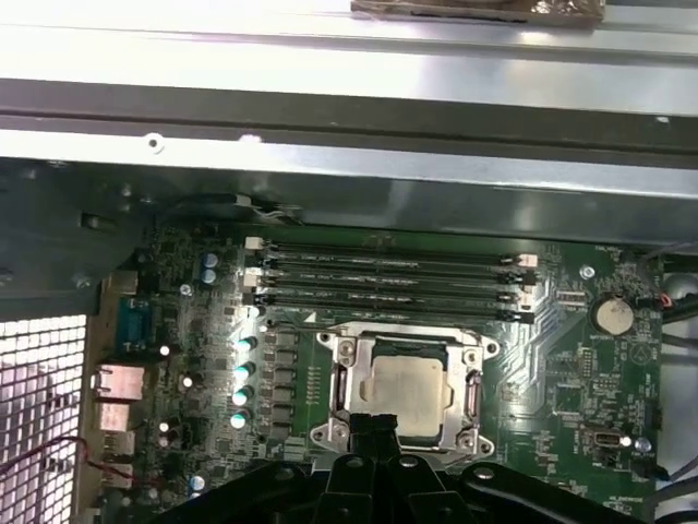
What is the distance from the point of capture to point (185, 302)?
0.819ft

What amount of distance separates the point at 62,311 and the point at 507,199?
7.81 inches

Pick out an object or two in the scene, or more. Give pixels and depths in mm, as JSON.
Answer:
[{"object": "cpu cover", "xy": [477, 394], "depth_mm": 237}]

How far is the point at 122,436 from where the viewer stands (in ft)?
0.76

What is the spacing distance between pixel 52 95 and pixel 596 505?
0.509ft

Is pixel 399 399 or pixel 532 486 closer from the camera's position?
pixel 532 486

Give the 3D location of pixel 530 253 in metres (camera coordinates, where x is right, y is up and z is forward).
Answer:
(0.104, 0.007, 0.245)

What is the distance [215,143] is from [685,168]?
0.11 meters

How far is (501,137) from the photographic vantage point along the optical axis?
0.10 meters

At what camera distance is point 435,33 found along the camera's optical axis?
0.909ft

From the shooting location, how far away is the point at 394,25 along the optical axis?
27.8 cm

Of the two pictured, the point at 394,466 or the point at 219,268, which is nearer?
the point at 394,466

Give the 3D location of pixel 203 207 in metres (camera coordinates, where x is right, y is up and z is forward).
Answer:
(-0.072, 0.030, 0.219)

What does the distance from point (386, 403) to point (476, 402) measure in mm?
49

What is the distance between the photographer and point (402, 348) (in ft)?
0.79

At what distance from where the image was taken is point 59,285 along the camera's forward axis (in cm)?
17.3

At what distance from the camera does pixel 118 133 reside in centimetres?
10.2

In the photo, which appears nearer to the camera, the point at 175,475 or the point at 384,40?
the point at 175,475
